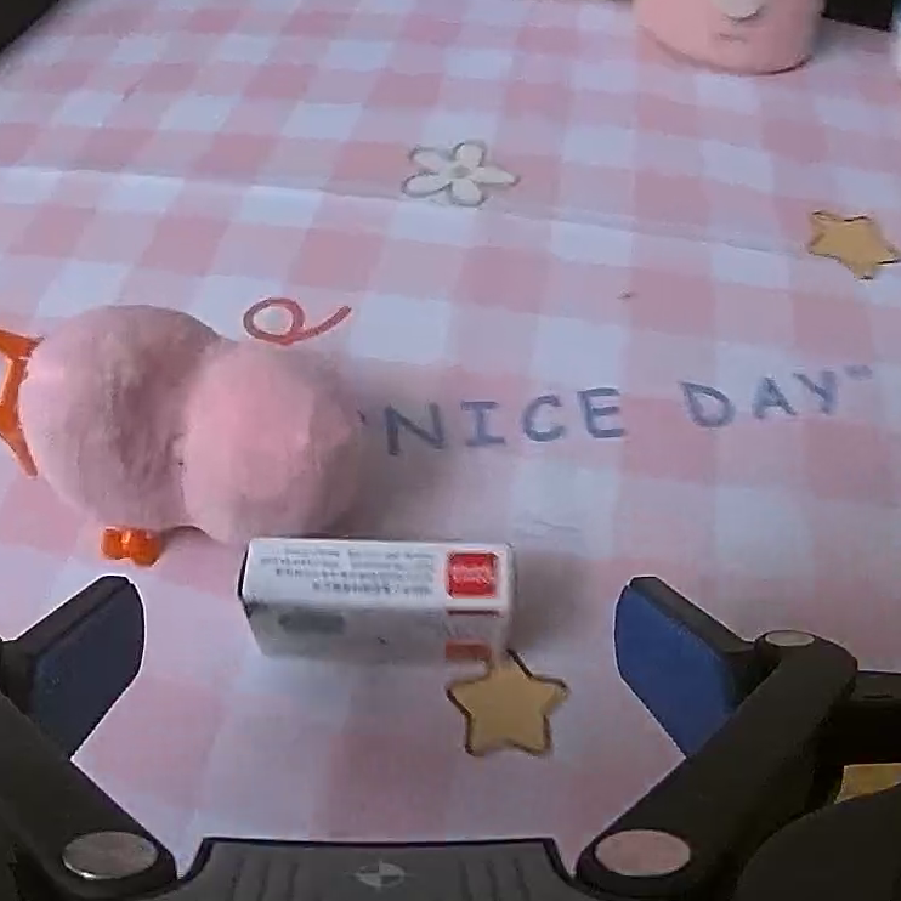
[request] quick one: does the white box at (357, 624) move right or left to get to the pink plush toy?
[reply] left
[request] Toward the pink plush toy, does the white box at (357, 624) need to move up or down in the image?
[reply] up
